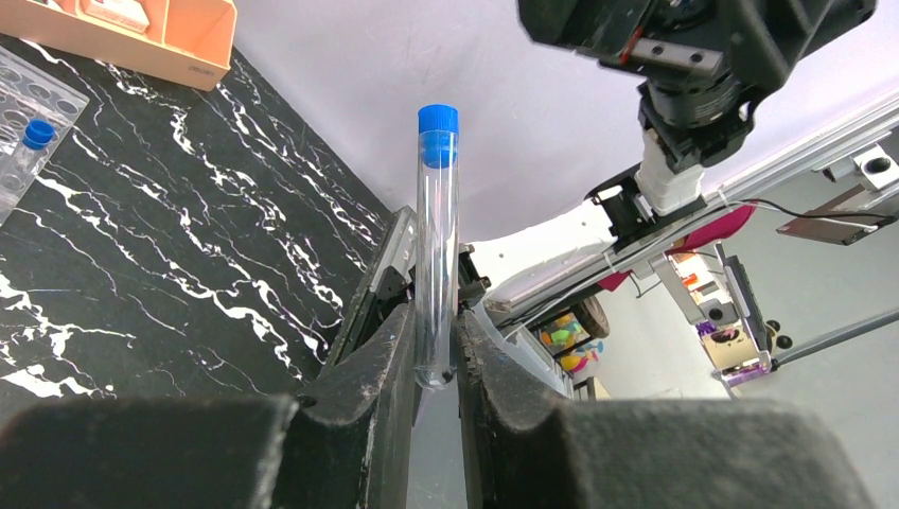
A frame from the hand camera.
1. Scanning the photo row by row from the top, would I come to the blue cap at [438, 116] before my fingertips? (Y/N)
Y.
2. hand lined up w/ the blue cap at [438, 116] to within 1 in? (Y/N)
N
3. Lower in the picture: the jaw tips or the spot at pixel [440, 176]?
In the picture, the jaw tips appear lower than the spot at pixel [440, 176].
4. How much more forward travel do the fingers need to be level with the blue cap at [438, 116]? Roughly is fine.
4 cm from the fingertips.
